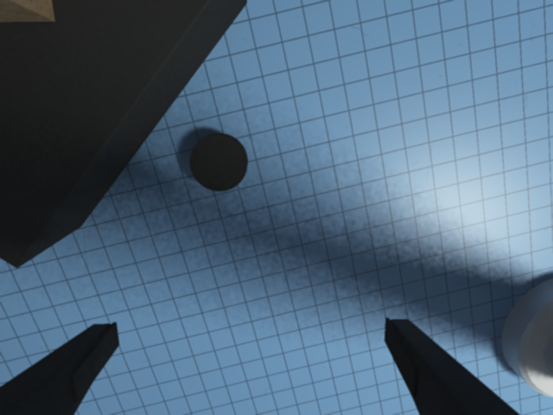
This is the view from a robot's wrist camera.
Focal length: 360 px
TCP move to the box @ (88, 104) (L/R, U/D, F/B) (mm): left: 68 / up: 77 / forward: 43
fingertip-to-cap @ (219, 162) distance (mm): 113
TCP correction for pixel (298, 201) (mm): right: 22 / up: 20
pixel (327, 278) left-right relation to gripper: right
